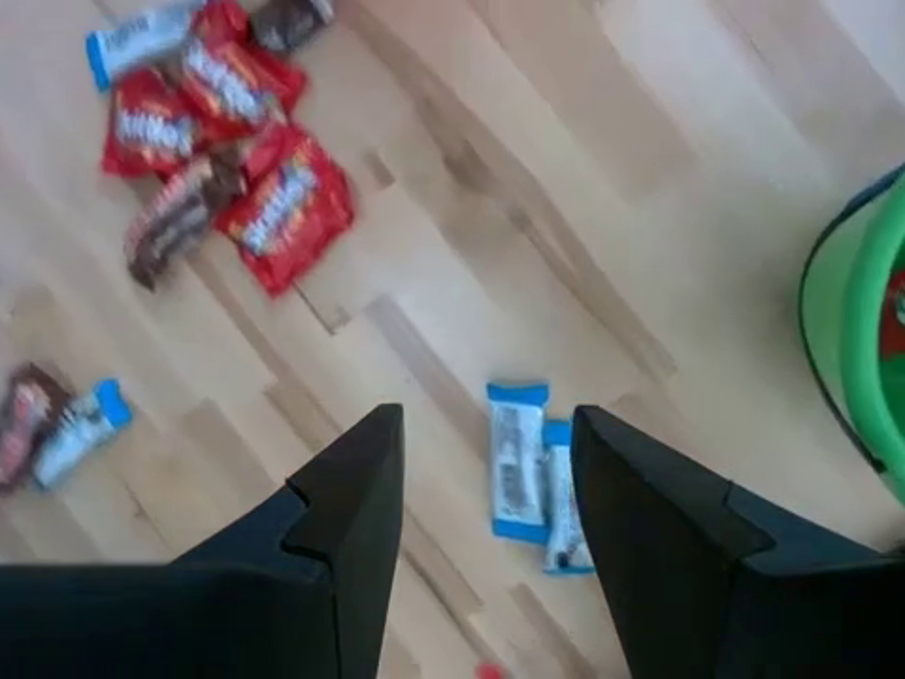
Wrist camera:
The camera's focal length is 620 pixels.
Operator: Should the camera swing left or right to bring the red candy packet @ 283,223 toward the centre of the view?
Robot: Left
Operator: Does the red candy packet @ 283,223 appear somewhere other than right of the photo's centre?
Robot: Yes
